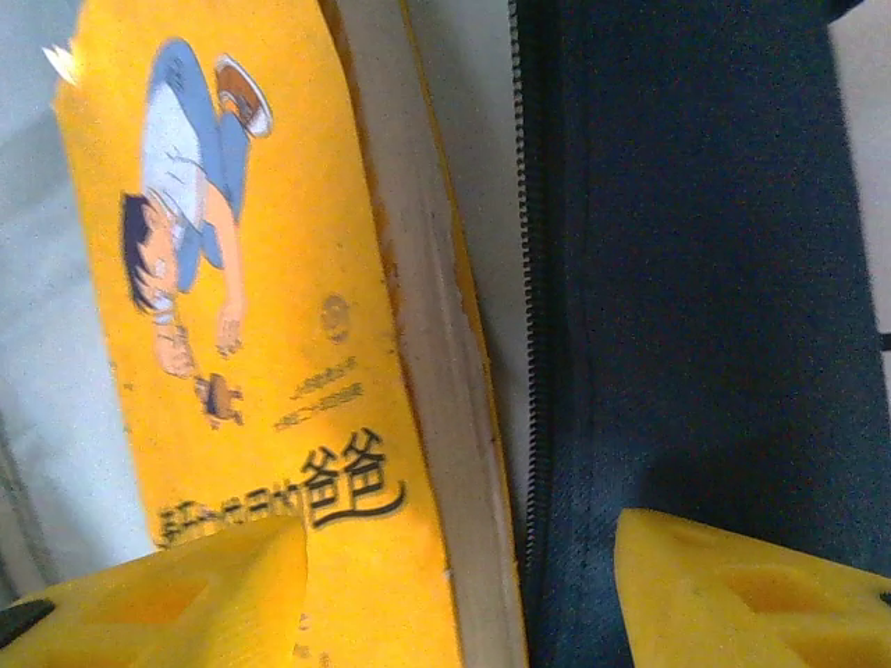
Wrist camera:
### What horizontal-and-vertical displacement aligns the gripper with the backpack at (696, 279)? (in mm)
right: 37 / up: 43

### Please tell me if, in the camera image, the end effector must shift up or down to be aimed at the book at (251, 348).
up

### Relative to my gripper, is the book at (251, 348) on the left or the right?
left

